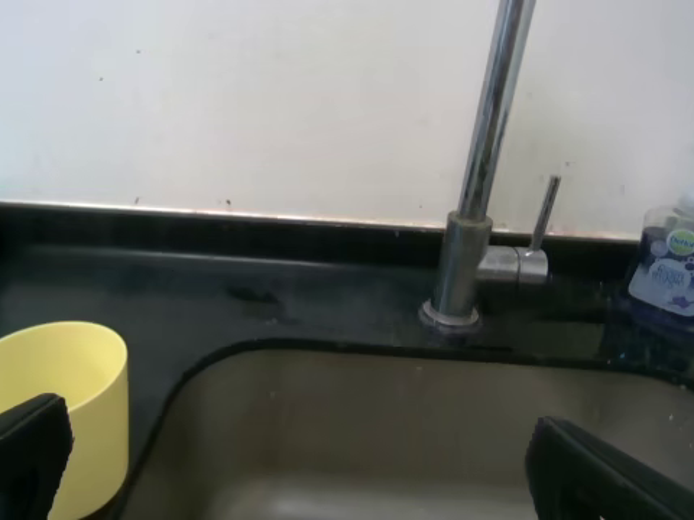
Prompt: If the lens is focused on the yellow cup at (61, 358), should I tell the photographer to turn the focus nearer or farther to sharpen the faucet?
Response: farther

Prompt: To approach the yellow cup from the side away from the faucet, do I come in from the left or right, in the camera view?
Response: left

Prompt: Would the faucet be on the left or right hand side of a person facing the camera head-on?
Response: left

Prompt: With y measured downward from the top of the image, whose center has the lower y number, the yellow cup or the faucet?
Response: the faucet

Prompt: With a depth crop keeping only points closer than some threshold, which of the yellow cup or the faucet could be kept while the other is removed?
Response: the yellow cup

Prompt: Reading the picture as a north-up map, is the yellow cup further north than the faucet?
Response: no

